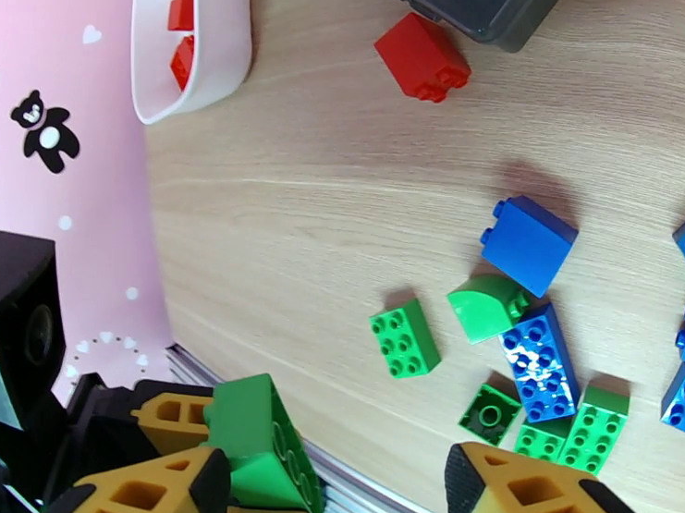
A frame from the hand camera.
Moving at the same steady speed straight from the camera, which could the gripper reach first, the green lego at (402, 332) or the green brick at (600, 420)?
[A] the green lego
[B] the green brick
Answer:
[B] the green brick
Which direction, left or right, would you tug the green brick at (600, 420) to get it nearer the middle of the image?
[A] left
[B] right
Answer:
[A] left
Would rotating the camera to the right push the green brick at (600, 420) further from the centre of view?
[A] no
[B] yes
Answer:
[A] no
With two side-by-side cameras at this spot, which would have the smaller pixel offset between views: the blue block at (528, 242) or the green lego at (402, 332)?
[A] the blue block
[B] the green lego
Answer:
[B] the green lego
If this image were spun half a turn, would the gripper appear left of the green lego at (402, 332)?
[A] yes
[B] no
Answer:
[B] no
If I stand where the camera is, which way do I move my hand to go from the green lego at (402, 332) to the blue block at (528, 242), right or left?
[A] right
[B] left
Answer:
[A] right
